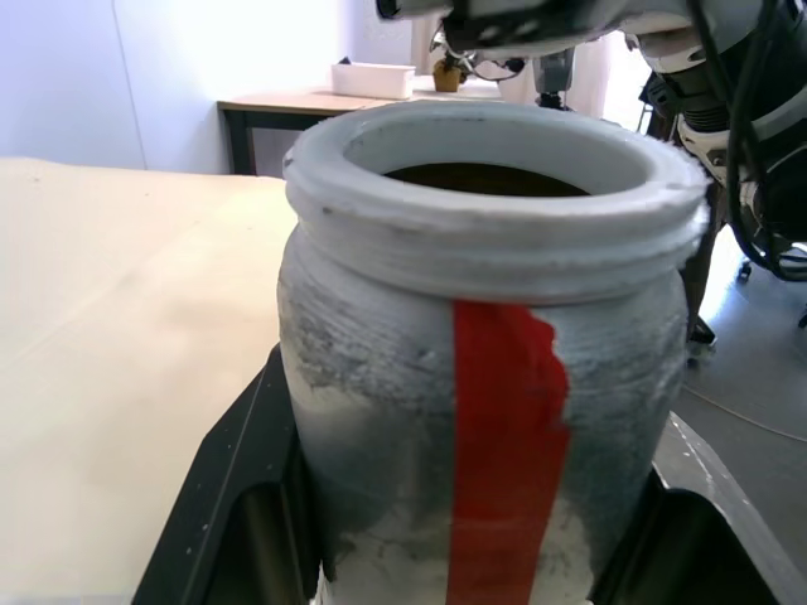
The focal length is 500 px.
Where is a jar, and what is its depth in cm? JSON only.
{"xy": [405, 274], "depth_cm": 5.3}
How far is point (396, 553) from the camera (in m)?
0.060
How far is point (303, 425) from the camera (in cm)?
6.0
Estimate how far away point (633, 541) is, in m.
0.063
